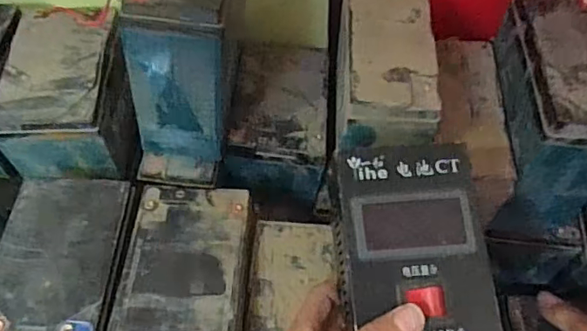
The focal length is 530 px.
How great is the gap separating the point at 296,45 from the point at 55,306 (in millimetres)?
353

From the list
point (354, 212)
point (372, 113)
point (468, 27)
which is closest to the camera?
point (354, 212)

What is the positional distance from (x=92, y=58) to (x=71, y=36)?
3.7 centimetres

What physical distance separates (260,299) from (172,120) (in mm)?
170

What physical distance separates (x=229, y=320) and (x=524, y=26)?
1.206ft

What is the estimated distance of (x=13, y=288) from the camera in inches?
15.45

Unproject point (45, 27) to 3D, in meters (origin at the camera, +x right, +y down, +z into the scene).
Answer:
(-0.237, -0.132, 0.496)

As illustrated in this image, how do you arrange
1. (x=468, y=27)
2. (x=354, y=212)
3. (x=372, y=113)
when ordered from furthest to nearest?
(x=468, y=27) → (x=372, y=113) → (x=354, y=212)

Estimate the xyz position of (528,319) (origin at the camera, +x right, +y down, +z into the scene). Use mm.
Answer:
(255, 167, 584)

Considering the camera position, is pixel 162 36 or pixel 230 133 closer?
pixel 162 36

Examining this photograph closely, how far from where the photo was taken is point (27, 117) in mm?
447

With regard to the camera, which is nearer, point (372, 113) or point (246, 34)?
point (372, 113)

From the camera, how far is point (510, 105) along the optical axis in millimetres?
508

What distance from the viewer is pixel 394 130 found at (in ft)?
1.402

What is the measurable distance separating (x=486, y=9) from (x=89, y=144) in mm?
420

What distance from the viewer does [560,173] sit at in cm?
46.3

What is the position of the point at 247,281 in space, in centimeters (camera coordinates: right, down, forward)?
(-3.9, 9.8, 44.2)

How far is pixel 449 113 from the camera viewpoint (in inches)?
19.83

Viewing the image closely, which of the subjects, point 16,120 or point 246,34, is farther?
point 246,34

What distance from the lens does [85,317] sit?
387mm

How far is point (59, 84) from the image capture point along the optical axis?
463mm

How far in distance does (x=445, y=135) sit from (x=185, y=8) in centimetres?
25.5

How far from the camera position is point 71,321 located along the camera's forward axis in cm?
38.2
